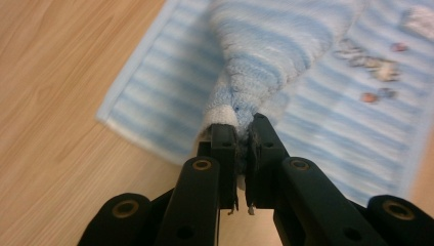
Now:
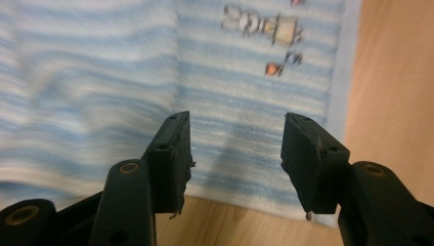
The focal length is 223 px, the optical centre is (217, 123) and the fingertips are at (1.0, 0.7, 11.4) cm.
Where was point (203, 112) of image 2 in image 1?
[309, 118]
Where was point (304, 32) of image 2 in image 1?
[401, 75]
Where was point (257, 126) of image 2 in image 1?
[350, 138]
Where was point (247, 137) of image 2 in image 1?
[340, 145]
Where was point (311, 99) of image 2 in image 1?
[396, 129]
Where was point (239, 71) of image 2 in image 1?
[341, 93]
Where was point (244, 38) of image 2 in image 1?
[349, 68]
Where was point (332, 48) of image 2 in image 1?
[420, 92]
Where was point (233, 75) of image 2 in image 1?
[337, 95]
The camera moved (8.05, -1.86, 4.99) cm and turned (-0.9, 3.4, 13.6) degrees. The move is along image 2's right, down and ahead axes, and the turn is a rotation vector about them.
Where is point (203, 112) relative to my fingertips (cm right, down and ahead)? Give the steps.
Same point in image 1: (309, 118)
Lens distortion: small
Without the rotation = (309, 118) rotated by (0.9, -3.4, -13.6) degrees = (290, 95)
Parallax in x = 290 - 203 = 87 px
Pixels from centre = 290 - 217 = 73 px
Depth = (focal length * move right - pixels from centre * move ahead) / parallax = (223 * 8.05 - 73 * 4.99) / 87 = (1795.15 - 364.27) / 87 = 1430.88 / 87 = 16.4 cm
Right of the camera = (x - centre x) * depth / focal length = (203 - 217) * 16.4 / 223 = -1.0 cm
Down from the camera = (y - centre y) * depth / focal length = (112 - 123) * 16.4 / 223 = -0.8 cm
From the fingertips = (right, down, depth) - fingertips = (-1.0, -0.8, 16.4) - (1.0, 0.7, 11.4) = (-2.0, -1.5, 5.0) cm
Between the fingers? no
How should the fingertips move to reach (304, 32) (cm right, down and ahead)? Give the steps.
Same point in image 1: (401, 75)
Lens distortion: small
Without the rotation = (401, 75) rotated by (0.9, -3.4, -13.6) degrees = (365, 35)
Parallax in x = 365 - 304 = 61 px
Pixels from centre = 365 - 217 = 148 px
Depth = (focal length * move right - pixels from centre * move ahead) / parallax = (223 * 8.05 - 148 * 4.99) / 61 = (1795.15 - 738.52) / 61 = 1056.63 / 61 = 17.3 cm
Right of the camera = (x - centre x) * depth / focal length = (304 - 217) * 17.3 / 223 = 6.7 cm
Down from the camera = (y - centre y) * depth / focal length = (32 - 123) * 17.3 / 223 = -7.1 cm
From the fingertips = (right, down, depth) - fingertips = (6.7, -7.1, 17.3) - (1.0, 0.7, 11.4) = (5.7, -7.8, 5.9) cm
Between the fingers? no
